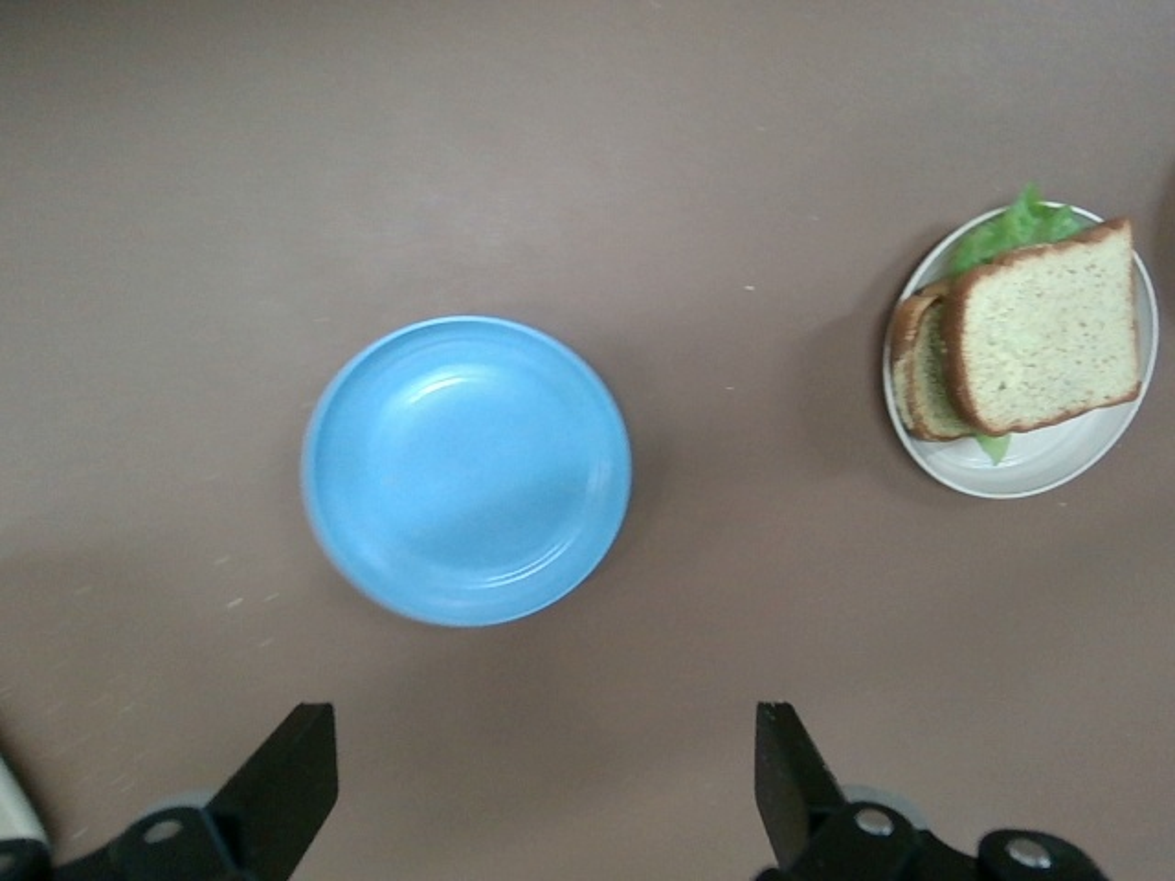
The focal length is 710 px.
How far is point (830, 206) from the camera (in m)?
0.461
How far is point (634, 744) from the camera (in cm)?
52.1
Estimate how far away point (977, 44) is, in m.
0.452
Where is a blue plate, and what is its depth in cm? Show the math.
Pixel: (467, 463)
Endpoints: (303, 470), (630, 470)
Size in the image = 630 − 303 = 327 px
Actual size ≈ 20.1 cm
Distance from the camera = focal length × actual size / size in the image = 710 × 20.1 / 327 = 43.6 cm
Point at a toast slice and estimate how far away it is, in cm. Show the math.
Pixel: (1038, 322)
Endpoints: (943, 365), (1133, 306)
Size in the image = √((1133 − 943)² + (365 − 306)²) = 199 px
Actual size ≈ 12.7 cm
Distance from the camera = focal length × actual size / size in the image = 710 × 12.7 / 199 = 45.3 cm
